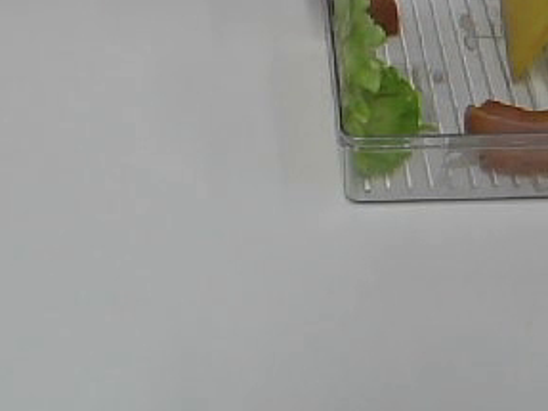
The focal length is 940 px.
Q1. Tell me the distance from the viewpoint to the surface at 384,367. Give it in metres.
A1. 0.412

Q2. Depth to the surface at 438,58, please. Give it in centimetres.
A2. 55.3

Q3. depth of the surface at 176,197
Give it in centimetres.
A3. 47.9

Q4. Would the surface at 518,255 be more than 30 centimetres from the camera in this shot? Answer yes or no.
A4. Yes

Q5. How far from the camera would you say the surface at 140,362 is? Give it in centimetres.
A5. 41.1

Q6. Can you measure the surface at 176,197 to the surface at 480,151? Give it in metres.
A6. 0.152

